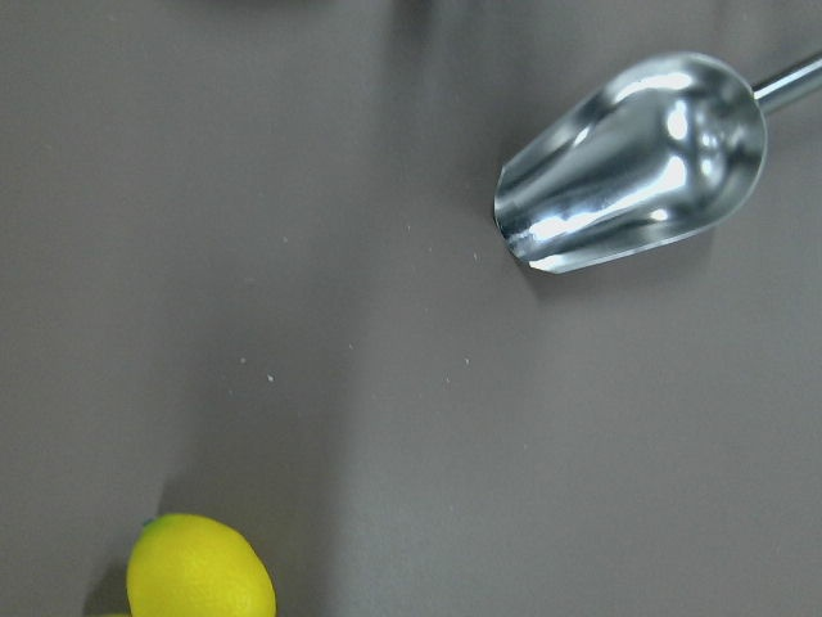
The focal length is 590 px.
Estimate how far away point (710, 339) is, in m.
0.360
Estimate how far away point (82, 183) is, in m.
0.357
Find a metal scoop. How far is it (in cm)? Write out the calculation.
Pixel: (658, 154)
Edge pixels: (625, 72), (704, 229)
Size in the image = √((704 - 625)² + (229 - 72)²) = 176 px
True size ≈ 9.8 cm
Distance from the camera = focal length × true size / size in the image = 590 × 9.8 / 176 = 32.9 cm
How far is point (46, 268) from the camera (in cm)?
35.5
